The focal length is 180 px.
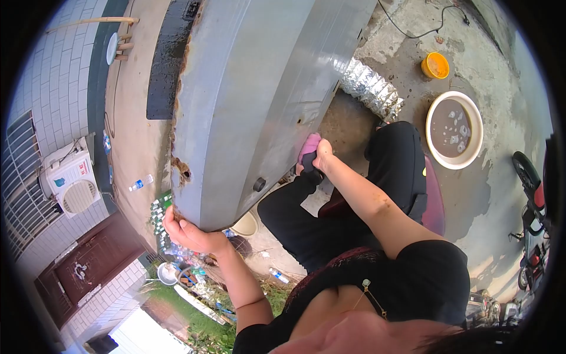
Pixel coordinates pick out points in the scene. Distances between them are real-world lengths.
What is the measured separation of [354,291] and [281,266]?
1.453 metres

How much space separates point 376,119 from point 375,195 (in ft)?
1.860

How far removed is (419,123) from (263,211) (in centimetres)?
84.6

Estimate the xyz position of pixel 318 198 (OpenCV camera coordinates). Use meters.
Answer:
(0.228, 0.109, 1.068)

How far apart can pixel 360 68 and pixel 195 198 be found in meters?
0.733

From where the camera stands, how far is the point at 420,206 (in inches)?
13.71

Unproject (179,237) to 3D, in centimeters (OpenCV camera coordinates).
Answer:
(-15.6, 8.8, 23.9)

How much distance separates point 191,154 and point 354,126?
0.818 meters

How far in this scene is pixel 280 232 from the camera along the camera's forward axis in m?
0.626

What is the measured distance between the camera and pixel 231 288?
0.313 m

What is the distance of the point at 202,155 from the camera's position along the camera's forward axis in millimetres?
170

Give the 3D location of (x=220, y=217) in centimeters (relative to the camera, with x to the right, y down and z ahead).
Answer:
(-9.0, 5.7, 26.1)

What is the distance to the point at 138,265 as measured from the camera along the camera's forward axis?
7.812ft

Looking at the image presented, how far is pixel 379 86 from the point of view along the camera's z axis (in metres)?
0.568

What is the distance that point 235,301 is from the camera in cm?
32.2

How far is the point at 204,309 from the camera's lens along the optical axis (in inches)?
75.73

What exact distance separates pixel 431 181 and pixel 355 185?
0.934 ft

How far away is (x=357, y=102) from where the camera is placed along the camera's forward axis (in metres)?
0.761
